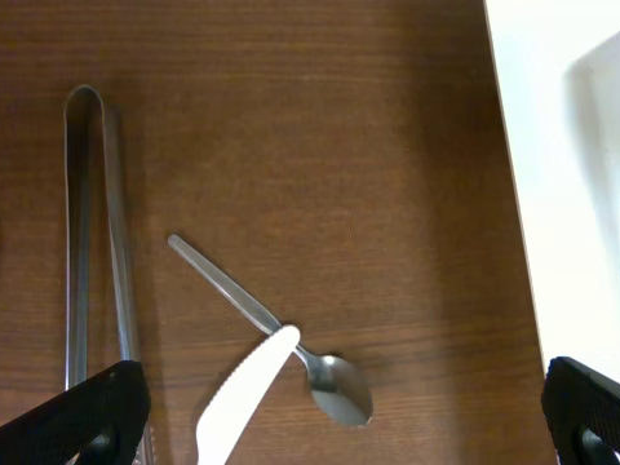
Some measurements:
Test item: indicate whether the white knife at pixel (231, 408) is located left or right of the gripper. left
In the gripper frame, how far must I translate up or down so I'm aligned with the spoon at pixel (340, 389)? 9.2cm down
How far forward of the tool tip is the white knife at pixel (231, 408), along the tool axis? 8.4cm
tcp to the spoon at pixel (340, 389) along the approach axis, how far 8.5cm
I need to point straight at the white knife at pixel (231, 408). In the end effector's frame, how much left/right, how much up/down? 6.0cm to the left; 10.5cm down
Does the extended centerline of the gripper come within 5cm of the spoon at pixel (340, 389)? no
